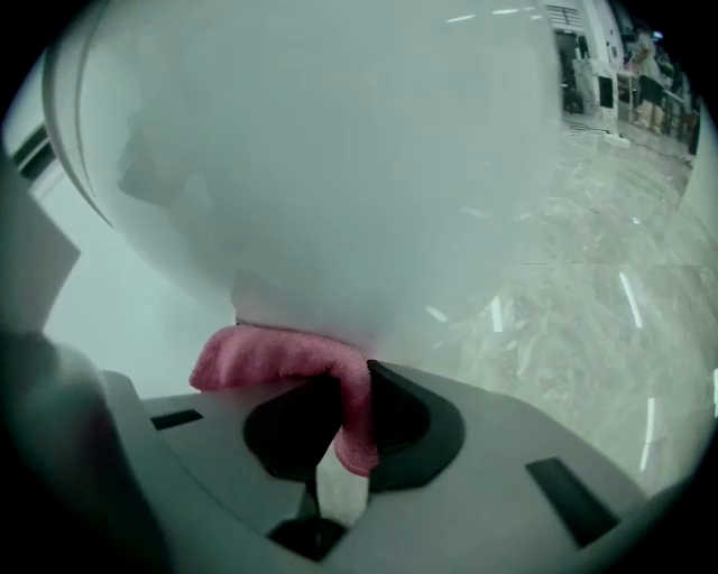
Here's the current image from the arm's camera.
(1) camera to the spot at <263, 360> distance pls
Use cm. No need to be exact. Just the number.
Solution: 9
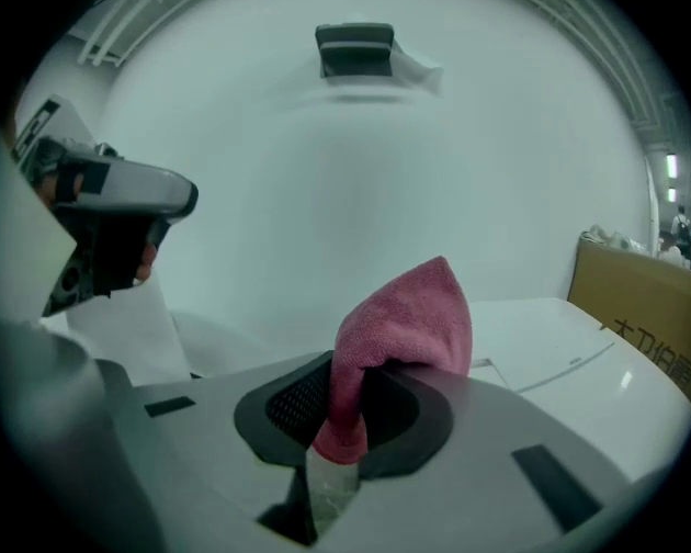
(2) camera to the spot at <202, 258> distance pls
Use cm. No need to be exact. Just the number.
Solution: 36
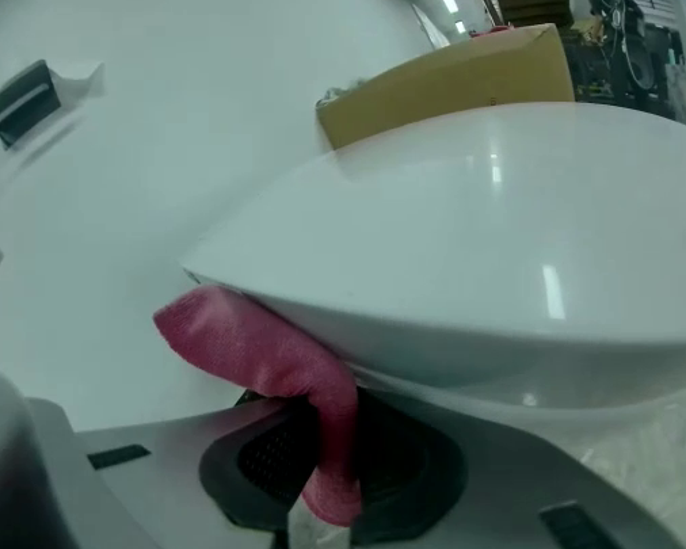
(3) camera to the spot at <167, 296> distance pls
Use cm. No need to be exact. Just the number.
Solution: 39
